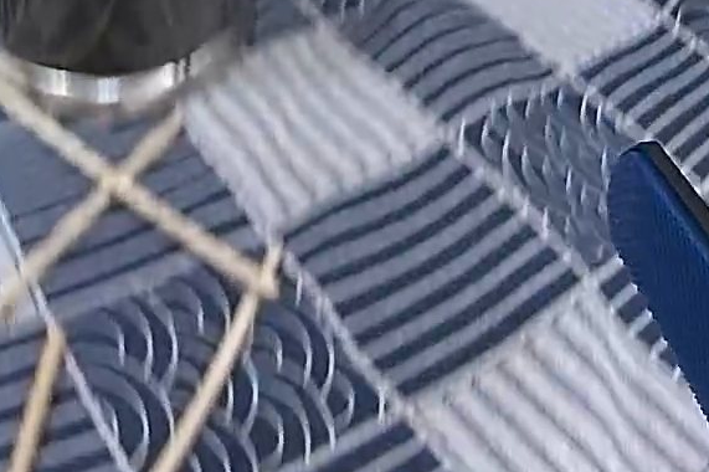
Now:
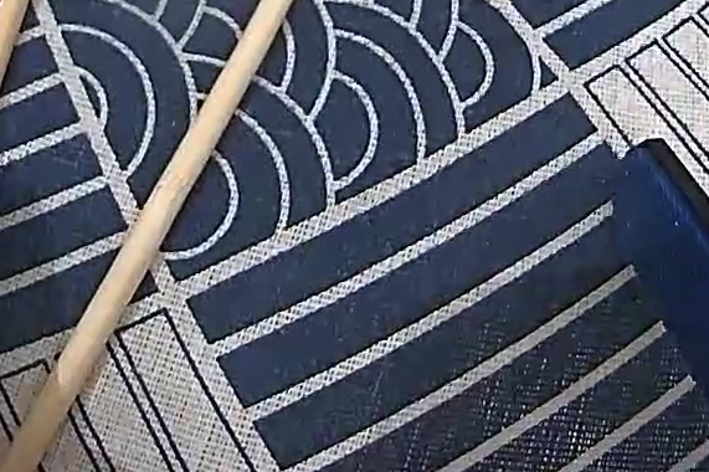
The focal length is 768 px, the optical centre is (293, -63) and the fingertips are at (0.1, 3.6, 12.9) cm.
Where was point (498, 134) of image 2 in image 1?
[356, 441]
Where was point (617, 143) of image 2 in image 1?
[435, 445]
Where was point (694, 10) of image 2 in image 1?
[497, 358]
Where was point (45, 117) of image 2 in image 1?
[77, 437]
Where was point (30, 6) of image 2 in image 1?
[62, 365]
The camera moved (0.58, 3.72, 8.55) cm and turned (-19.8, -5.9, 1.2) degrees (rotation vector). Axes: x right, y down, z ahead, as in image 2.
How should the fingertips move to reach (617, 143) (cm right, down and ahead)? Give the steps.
In image 1: (435, 445)
Lens distortion: large, but it has little effect on this depth
Without the rotation = (435, 445) rotated by (19.8, 5.9, -1.2) degrees = (499, 127)
Parallax in x = 499 - 617 = -118 px
Pixels from centre = 499 - 293 = 206 px
Depth = (focal length * move right - pixels from centre * move ahead) / parallax = (768 * 0.58 - 206 * 8.55) / (-118) = (445.44 - 1761.3) / (-118) = -1315.86 / (-118) = 11.2 cm
Right of the camera ~ 5.2 cm
Down from the camera ~ 3.3 cm
From the fingertips = (right, down, depth) - fingertips = (5.2, 3.3, 11.2) - (0.1, 3.6, 12.9) = (5.1, -0.3, -1.7) cm
Between the fingers? no
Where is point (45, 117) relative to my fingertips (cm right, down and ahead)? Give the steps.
In image 1: (77, 437)
Lens distortion: too large to triangulate
Depth ~ 12.2 cm
Right of the camera ~ -4.2 cm
Down from the camera ~ 3.0 cm
From the fingertips = (right, down, depth) - fingertips = (-4.2, 3.0, 12.2) - (0.1, 3.6, 12.9) = (-4.3, -0.6, -0.7) cm
Between the fingers? maybe
